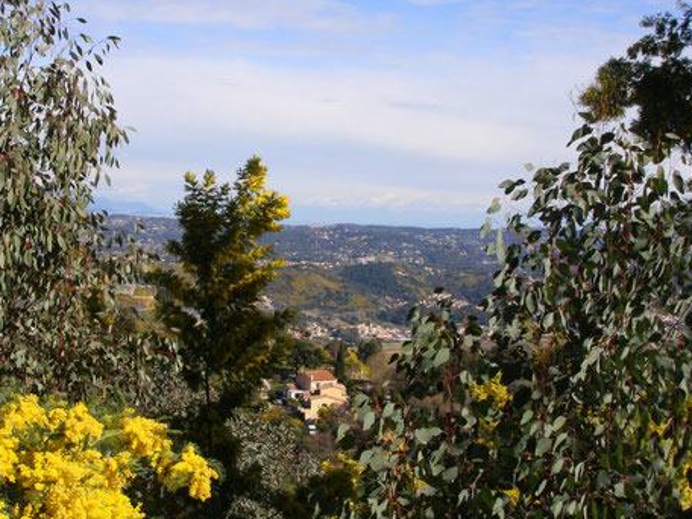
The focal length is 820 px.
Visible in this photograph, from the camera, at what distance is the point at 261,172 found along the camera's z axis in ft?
39.3

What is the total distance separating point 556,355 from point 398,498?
0.81 metres

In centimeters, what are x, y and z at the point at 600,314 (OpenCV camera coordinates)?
(92, 20, 306)

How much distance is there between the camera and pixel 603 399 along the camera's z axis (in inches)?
114

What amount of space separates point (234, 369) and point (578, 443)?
916 cm

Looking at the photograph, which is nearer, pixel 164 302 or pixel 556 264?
pixel 556 264

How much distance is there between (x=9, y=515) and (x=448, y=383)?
166 cm

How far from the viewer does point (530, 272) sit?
3.26 meters

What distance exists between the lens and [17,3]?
3955mm

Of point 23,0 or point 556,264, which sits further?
point 23,0

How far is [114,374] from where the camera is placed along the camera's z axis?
188 inches

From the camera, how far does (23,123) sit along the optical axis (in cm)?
387

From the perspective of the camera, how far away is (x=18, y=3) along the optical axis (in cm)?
396

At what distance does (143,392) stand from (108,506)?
2.26 m

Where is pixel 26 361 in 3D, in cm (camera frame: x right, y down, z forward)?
(-169, 54, 420)

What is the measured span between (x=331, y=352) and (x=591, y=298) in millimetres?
49187

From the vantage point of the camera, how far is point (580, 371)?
277cm

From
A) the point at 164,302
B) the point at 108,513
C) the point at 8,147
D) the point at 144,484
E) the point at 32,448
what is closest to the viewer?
the point at 108,513

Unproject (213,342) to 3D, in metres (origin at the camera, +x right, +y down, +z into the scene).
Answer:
(-1.93, 1.20, 11.66)

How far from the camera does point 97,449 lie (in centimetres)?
320

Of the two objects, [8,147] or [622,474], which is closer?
[622,474]

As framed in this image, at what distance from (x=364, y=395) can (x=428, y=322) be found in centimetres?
36

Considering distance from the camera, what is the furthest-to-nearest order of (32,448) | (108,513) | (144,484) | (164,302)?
(164,302) → (144,484) → (32,448) → (108,513)
